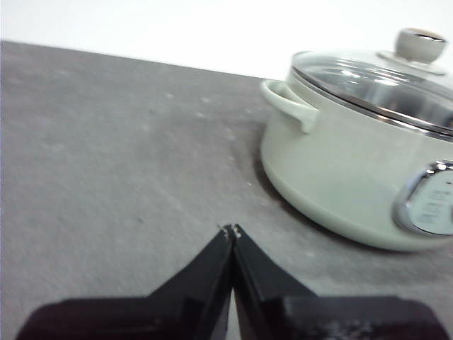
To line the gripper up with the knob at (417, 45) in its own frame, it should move 17.8 centimetres right and 7.6 centimetres up.
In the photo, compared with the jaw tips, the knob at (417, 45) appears higher.
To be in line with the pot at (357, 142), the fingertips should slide 10.5 centimetres right.
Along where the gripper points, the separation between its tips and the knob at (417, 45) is 21.5 centimetres.
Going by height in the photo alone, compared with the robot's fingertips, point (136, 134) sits higher.
